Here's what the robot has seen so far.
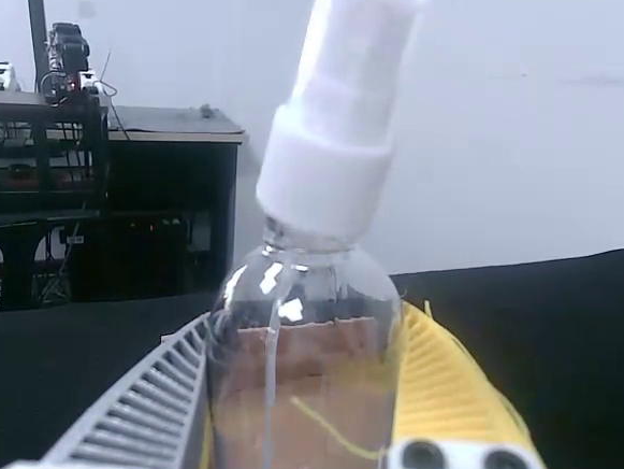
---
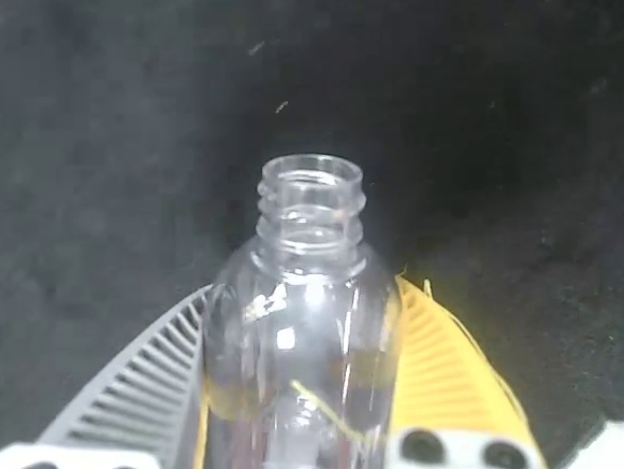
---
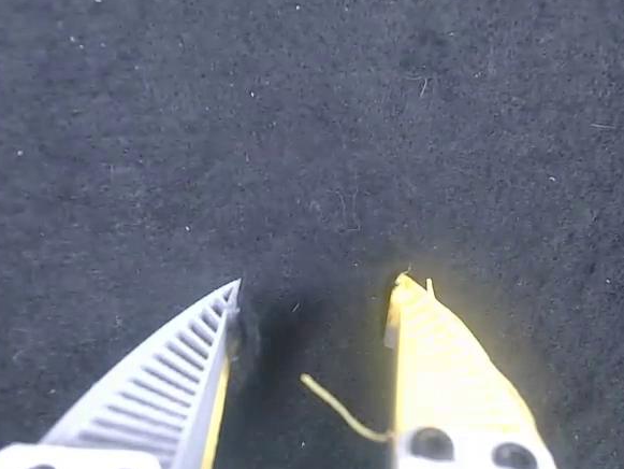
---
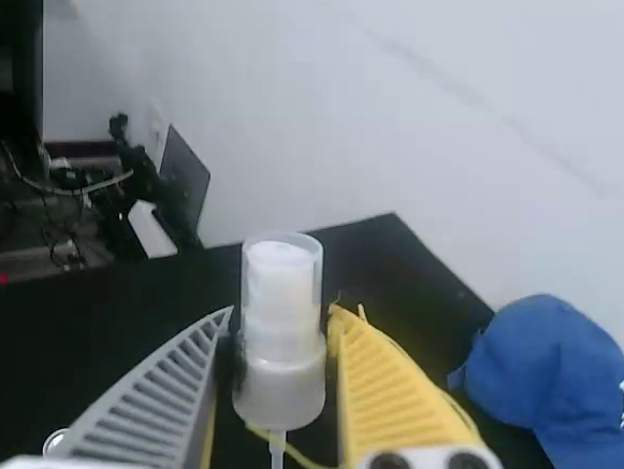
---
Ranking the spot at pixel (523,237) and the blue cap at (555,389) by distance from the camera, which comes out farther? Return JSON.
{"result": "spot at pixel (523,237)"}
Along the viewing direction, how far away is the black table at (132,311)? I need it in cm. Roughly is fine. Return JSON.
{"result_cm": 52}
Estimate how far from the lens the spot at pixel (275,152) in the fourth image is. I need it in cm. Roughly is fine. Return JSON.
{"result_cm": 111}
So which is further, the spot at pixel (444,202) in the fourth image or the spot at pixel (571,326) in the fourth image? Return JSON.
{"result": "spot at pixel (444,202) in the fourth image"}
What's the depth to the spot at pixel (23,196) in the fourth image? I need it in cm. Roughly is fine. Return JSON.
{"result_cm": 183}
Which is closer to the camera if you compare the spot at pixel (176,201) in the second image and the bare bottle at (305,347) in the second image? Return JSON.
{"result": "bare bottle at (305,347) in the second image"}
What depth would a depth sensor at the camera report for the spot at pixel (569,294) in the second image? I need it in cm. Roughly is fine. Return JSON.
{"result_cm": 14}
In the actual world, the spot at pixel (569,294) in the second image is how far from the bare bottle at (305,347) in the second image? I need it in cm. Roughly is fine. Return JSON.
{"result_cm": 9}
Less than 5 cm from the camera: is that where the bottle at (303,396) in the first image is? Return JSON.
{"result": false}
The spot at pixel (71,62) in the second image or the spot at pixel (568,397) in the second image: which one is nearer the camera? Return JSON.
{"result": "spot at pixel (71,62) in the second image"}
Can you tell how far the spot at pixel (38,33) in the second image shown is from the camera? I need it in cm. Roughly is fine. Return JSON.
{"result_cm": 10}
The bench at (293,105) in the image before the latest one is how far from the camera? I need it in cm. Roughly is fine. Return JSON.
{"result_cm": 13}
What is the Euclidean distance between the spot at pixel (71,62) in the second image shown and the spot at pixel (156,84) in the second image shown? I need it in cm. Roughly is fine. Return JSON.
{"result_cm": 2}
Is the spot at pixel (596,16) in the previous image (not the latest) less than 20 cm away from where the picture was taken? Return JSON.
{"result": true}
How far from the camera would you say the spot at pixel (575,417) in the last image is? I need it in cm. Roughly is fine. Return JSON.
{"result_cm": 51}
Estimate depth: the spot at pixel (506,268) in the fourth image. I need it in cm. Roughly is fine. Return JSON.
{"result_cm": 70}
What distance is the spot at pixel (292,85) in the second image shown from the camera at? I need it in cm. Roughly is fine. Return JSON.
{"result_cm": 11}
